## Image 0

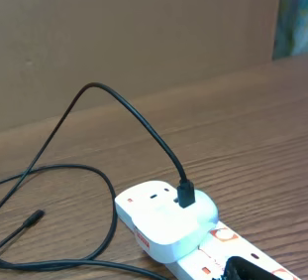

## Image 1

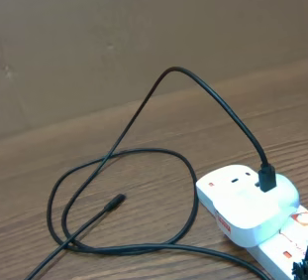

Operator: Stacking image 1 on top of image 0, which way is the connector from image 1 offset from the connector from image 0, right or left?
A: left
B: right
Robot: B
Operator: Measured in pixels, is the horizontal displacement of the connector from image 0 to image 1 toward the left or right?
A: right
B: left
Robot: A
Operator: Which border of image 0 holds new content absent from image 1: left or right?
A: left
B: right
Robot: B
